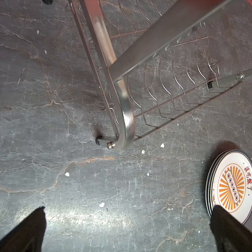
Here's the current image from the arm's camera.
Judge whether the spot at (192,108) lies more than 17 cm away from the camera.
Yes
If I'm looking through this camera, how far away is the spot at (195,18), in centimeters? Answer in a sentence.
Looking through the camera, the spot at (195,18) is about 6.7 cm away.
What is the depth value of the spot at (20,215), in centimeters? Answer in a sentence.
The camera is separated from the spot at (20,215) by 24.3 cm.
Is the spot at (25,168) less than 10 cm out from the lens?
No
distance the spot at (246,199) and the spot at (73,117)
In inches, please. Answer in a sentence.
The distance from the spot at (246,199) to the spot at (73,117) is 18.5 in.
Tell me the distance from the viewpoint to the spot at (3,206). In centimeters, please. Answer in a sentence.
Looking through the camera, the spot at (3,206) is about 23.5 cm away.
